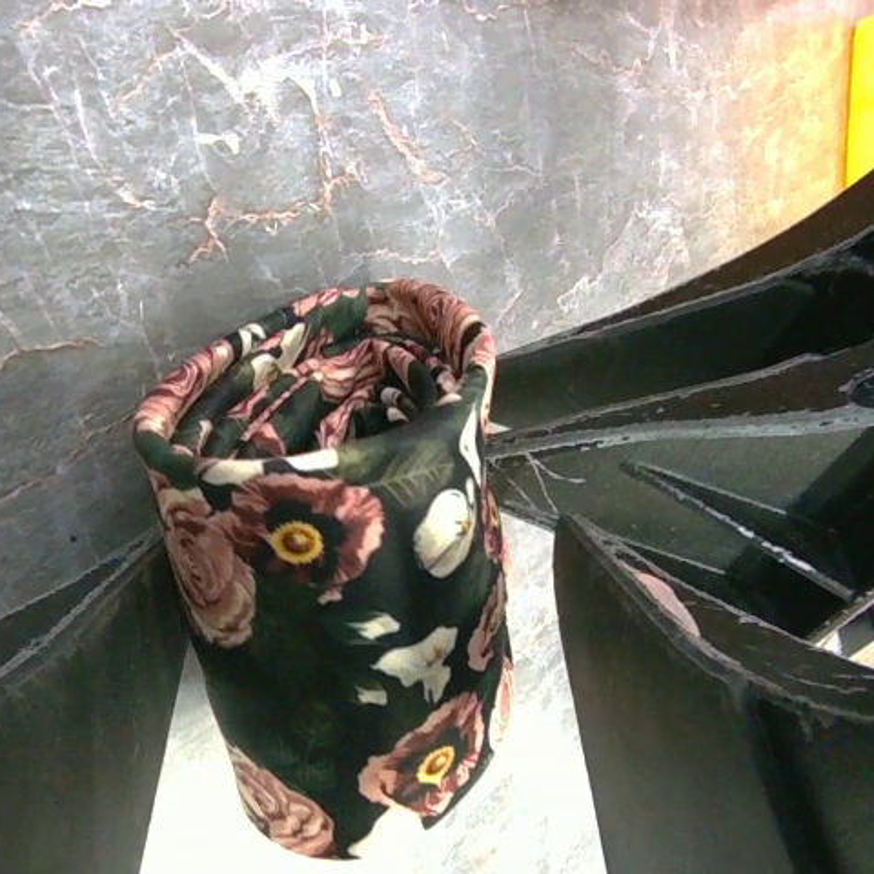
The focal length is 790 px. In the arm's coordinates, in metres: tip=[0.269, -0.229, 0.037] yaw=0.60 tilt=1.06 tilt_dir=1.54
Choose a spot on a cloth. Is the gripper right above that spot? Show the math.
Cloth: pixel (312, 428)
Going straight down, the gripper lands at: (369, 537)
Error right in the image ≈ -0.008 m
Error up in the image ≈ 0.021 m
Image right, in the arm's axes = (cos(yaw), sin(yaw)) = (cos(0.60), sin(0.60)) = (0.825, 0.565)
Image up, in the arm's axes = (-sin(yaw), cos(yaw)) = (-0.565, 0.825)
Move = error right * image right + error up * image up = -0.008 * (0.825, 0.565) + 0.021 * (-0.565, 0.825) = (-0.018, 0.013) m
Goal = tip + move = (0.269, -0.229) + (-0.018, 0.013) = (0.251, -0.216) m
Distance to move = sqrt((-0.018)^2 + 0.013^2) = 0.022 m
Lined up (within 0.02 m)? 0.022 >= 0.02, so no
